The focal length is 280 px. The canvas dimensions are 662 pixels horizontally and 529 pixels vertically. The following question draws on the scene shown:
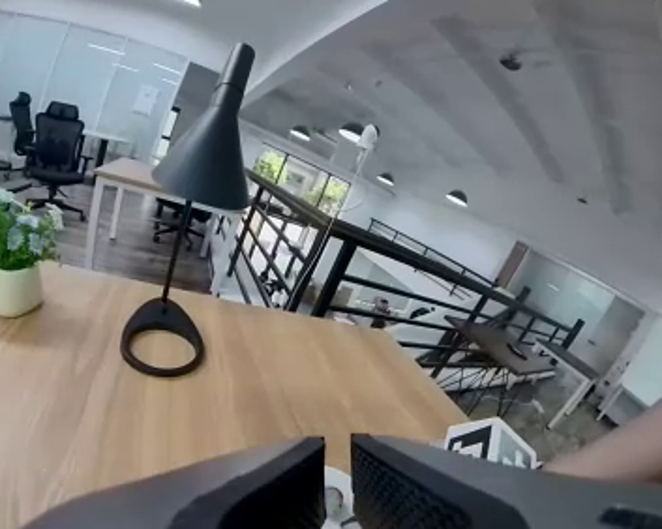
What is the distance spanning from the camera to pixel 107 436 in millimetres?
250

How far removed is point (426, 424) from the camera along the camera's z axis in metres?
0.541

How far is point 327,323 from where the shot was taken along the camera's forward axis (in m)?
0.831

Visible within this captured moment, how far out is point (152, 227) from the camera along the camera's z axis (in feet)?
9.709

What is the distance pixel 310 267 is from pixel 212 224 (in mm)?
2094

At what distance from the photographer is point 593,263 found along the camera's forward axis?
4013 mm

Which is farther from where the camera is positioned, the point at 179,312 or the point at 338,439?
the point at 179,312

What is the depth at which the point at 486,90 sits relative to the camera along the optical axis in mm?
3192

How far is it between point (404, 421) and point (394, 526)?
533mm

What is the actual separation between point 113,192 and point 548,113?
19.548ft

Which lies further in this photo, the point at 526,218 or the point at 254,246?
the point at 526,218

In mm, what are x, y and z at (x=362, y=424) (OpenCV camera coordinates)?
(59, 296, 471)

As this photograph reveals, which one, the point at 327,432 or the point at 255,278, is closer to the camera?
the point at 327,432

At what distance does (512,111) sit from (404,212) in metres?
3.411

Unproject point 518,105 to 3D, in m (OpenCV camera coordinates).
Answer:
(2.409, -2.122, 3.074)

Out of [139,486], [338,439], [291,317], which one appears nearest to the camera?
[139,486]

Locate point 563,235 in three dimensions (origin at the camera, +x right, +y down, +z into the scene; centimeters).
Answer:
(430.7, -63.1, 439.2)

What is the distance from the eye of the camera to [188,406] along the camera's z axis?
1.158 ft

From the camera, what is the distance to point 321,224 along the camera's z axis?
48.28 inches

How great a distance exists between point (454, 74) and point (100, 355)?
4.425m

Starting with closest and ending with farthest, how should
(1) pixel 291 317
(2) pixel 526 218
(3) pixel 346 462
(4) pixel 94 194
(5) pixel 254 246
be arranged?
(3) pixel 346 462 → (1) pixel 291 317 → (4) pixel 94 194 → (5) pixel 254 246 → (2) pixel 526 218

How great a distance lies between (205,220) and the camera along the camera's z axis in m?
3.153

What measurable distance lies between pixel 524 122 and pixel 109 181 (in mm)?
4654
